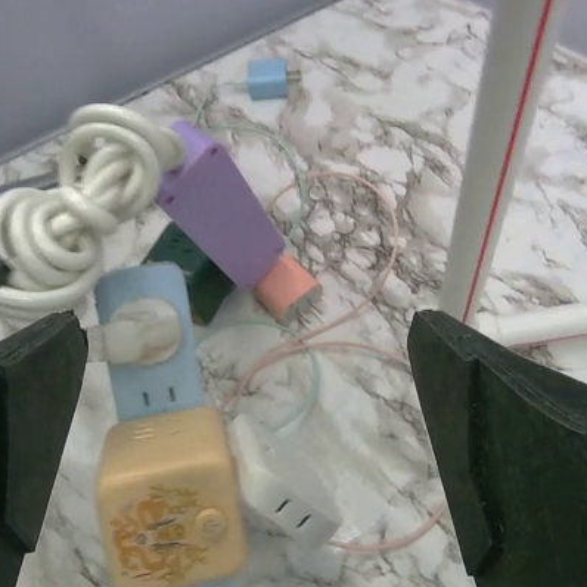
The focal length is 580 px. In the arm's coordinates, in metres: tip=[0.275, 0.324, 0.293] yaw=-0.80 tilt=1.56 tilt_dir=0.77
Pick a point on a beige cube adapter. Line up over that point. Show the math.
Beige cube adapter: pixel (168, 488)
Where the gripper would land: (313, 558)
Error right in the image ≈ -0.042 m
Error up in the image ≈ -0.014 m (as if seen from straight overhead; perspective puts the point's pixel above the landing spot)
Image right, in the arm's axes = (cos(yaw), sin(yaw)) = (cos(-0.80), sin(-0.80)) = (0.697, -0.717)
Image up, in the arm's axes = (-sin(yaw), cos(yaw)) = (0.717, 0.697)
Move = error right × image right + error up × image up = -0.042 × (0.697, -0.717) + (-0.014) × (0.717, 0.697) = (-0.039, 0.020) m
Goal = tip + move = (0.275, 0.324) + (-0.039, 0.020) = (0.236, 0.344) m
Length of the move = √((-0.039)² + 0.020²) = 0.044 m
Lined up before moving (within 0.02 m)? 0.044 ≥ 0.02, so no
